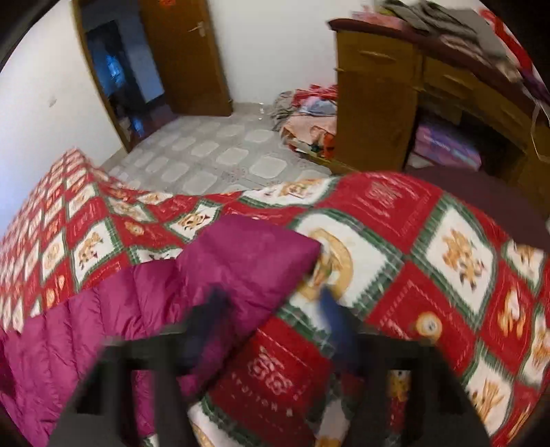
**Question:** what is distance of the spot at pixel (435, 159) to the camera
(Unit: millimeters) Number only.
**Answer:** 594

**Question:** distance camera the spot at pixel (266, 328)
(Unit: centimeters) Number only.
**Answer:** 12.1

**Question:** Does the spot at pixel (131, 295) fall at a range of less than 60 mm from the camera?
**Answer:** No

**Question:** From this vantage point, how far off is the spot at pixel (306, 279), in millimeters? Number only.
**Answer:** 136

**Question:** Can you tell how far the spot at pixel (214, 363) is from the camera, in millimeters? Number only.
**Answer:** 104

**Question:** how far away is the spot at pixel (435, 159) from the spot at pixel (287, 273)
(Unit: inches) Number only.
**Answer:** 33.3

